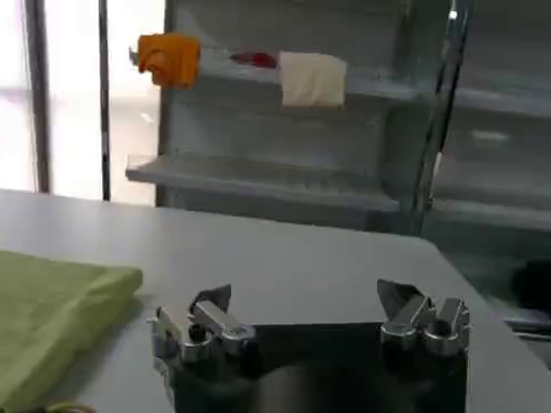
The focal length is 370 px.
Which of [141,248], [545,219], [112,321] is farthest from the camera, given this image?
[545,219]

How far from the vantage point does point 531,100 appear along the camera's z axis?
3.716 ft

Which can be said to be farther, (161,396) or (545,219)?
(545,219)

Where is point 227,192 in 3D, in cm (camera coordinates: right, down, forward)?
(-15.5, -4.5, 123.1)

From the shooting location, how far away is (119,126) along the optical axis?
1.81 metres

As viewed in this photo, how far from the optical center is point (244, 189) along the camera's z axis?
1223 millimetres

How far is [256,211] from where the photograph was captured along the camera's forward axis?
1.59 metres

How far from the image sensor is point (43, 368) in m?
0.27

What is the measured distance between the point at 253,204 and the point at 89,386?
1.30 m

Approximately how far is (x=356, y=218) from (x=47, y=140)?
153.8 cm

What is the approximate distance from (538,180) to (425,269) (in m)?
1.16

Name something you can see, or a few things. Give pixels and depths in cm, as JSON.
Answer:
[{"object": "T-shirt", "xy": [15, 324], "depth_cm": 32.8}]

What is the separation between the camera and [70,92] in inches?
71.44

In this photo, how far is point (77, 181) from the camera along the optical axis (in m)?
1.92

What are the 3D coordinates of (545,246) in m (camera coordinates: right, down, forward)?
(1.053, 0.154, 1.369)

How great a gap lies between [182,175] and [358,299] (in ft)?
3.05

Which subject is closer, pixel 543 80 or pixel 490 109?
pixel 490 109

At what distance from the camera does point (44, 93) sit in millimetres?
1826
